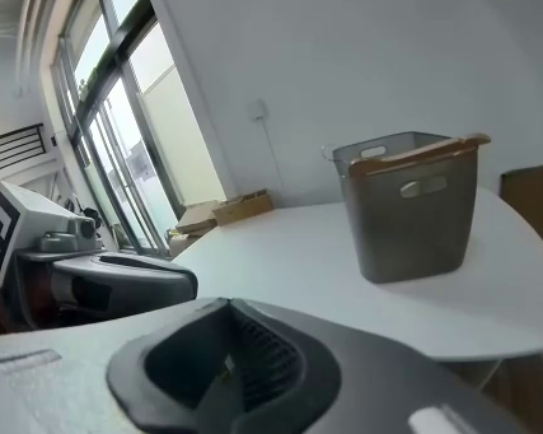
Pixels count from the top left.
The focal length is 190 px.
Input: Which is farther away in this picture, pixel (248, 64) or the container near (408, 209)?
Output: Pixel (248, 64).
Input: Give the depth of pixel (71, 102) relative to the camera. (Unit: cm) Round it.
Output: 190 centimetres.
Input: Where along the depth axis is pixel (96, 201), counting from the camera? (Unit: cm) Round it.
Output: 284 centimetres.
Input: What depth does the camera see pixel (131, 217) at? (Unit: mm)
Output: 2491 millimetres.
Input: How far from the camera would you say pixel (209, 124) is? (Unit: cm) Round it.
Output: 99 centimetres.
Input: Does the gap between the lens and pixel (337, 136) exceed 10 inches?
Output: Yes.
